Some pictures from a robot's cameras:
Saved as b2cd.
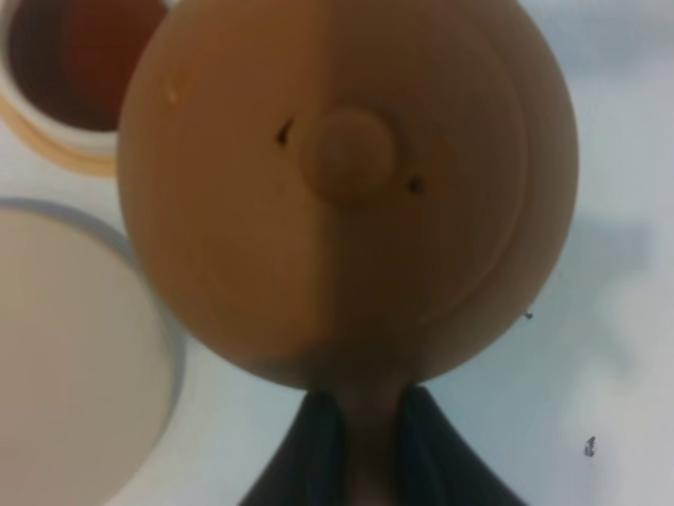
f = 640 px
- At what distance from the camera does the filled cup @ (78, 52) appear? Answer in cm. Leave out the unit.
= 19.3
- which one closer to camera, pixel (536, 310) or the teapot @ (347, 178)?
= teapot @ (347, 178)
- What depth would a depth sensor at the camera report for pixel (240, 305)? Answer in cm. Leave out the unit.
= 12.1
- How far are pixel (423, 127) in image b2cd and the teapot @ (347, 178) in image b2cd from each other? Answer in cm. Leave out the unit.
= 1.8
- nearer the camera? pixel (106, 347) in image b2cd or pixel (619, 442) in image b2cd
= pixel (106, 347) in image b2cd
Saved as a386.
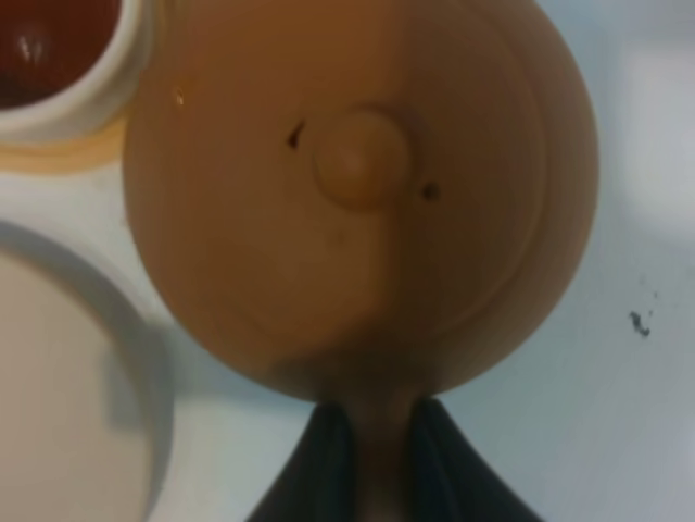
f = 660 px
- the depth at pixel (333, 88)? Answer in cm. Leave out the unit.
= 12.2
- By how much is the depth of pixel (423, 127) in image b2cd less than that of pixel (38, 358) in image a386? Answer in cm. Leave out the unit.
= 3.1
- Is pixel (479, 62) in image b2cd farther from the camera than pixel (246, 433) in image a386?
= Nope
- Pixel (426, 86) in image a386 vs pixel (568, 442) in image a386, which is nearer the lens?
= pixel (426, 86) in image a386
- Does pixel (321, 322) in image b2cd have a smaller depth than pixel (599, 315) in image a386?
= Yep
